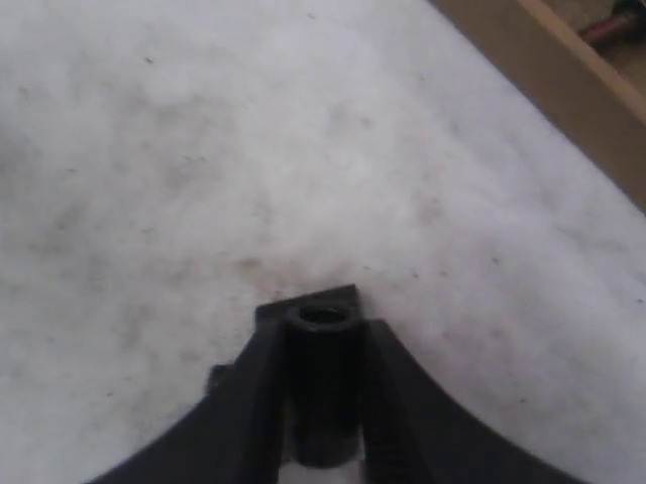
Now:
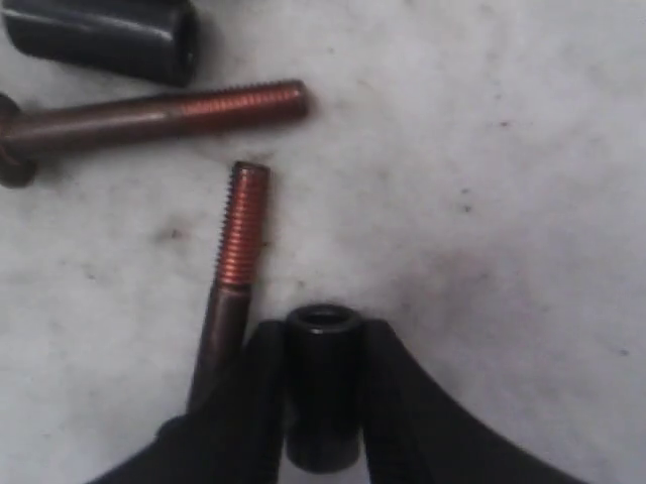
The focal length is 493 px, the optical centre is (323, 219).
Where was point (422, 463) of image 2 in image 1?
on the gripper
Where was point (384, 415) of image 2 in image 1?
on the gripper
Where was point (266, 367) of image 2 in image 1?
on the gripper
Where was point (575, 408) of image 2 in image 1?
out of view
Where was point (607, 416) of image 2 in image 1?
out of view
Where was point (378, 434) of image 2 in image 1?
on the gripper
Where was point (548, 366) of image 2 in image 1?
out of view
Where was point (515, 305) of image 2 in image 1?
out of view
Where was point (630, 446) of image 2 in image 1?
out of view
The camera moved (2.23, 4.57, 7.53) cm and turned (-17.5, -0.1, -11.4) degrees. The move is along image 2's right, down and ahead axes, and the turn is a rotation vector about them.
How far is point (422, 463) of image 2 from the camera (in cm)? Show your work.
Same point in image 1: it moves with the camera, so can't triangulate
Estimated depth ≈ 6.4 cm
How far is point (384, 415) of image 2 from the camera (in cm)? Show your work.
Same point in image 1: it moves with the camera, so can't triangulate
Estimated depth ≈ 8.8 cm
